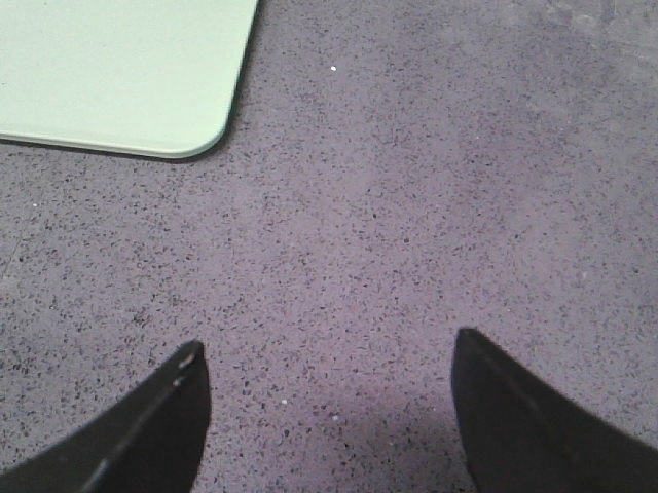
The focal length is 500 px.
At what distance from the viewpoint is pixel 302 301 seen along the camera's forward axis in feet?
0.977

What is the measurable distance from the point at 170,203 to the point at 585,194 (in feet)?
0.929

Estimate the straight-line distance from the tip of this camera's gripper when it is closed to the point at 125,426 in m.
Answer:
0.051

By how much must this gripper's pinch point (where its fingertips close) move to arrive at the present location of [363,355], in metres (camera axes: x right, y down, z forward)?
(0.018, 0.036, 0.166)

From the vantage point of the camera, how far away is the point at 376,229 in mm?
328

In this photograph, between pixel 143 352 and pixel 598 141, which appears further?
pixel 598 141

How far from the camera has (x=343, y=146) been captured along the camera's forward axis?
36.4 cm

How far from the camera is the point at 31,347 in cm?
27.2

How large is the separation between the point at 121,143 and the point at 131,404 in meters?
0.289

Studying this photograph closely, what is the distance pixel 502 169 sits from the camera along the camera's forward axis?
1.189ft

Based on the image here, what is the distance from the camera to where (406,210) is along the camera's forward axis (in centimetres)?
33.8

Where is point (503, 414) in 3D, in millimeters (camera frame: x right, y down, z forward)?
(30, 31, 87)

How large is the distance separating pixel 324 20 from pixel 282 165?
16.5 centimetres

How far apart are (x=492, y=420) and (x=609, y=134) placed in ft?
1.205

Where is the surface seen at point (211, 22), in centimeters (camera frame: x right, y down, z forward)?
(-9.5, -17.6, 42.2)

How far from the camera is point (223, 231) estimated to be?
1.048ft

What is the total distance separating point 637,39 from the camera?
0.455 metres

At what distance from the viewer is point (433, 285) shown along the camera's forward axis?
1.018ft

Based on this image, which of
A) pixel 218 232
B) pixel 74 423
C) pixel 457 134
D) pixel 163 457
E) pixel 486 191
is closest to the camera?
pixel 163 457

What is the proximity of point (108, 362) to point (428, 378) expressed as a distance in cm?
17.2

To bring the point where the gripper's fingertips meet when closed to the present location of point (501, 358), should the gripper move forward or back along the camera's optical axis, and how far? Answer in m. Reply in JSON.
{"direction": "back", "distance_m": 0.019}

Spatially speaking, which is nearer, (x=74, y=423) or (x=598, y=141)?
(x=74, y=423)

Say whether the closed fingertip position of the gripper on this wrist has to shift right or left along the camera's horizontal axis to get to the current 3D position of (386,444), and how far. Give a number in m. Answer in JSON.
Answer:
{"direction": "right", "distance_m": 0.028}

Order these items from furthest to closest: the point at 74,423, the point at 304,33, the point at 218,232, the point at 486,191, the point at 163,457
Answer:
the point at 304,33 → the point at 486,191 → the point at 218,232 → the point at 74,423 → the point at 163,457

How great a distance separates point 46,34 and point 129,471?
424 millimetres

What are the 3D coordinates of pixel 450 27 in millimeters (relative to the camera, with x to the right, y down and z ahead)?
(109, -181, 445)

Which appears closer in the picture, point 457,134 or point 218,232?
point 218,232
